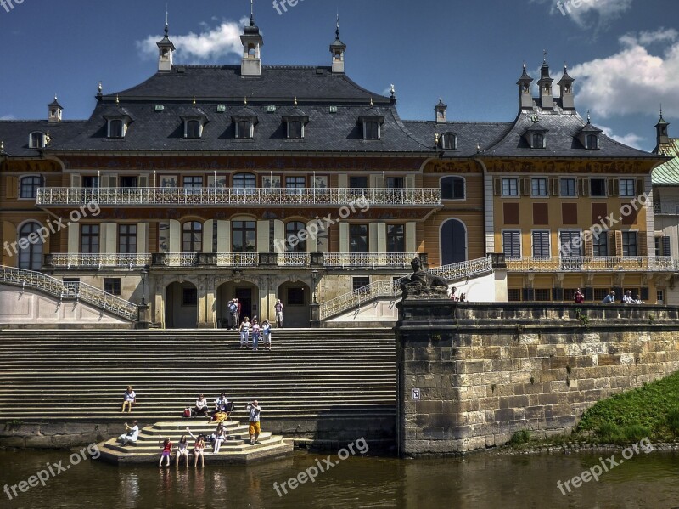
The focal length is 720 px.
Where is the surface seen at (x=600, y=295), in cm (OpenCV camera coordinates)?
(1635, 255, 4534)

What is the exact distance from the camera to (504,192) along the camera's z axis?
4603 cm

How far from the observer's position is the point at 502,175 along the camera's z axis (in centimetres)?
4609

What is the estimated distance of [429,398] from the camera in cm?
2428

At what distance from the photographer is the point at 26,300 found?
36281 mm

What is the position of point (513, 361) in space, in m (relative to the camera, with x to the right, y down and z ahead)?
(6.25, 3.85, 26.08)

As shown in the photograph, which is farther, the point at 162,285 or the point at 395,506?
the point at 162,285

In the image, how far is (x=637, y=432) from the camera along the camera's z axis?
1029 inches

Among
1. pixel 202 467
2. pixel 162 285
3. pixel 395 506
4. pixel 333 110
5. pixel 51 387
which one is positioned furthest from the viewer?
pixel 333 110

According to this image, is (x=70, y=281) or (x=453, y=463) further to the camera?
(x=70, y=281)

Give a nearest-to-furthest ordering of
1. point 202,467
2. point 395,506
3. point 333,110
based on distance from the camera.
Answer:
point 395,506, point 202,467, point 333,110

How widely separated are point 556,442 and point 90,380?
710 inches

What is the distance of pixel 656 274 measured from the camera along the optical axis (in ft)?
149

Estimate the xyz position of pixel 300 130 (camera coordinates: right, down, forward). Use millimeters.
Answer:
(-2408, -7727, 45125)

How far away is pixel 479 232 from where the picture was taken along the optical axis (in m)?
46.0

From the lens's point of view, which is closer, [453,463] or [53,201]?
[453,463]

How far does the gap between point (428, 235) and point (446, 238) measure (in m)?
1.19

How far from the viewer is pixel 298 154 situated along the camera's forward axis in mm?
43844

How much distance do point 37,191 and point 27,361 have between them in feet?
49.4

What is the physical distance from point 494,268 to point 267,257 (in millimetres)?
12532

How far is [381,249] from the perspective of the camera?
43.3 m

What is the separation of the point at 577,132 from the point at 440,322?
27818 mm

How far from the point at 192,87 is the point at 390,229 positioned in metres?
16.6
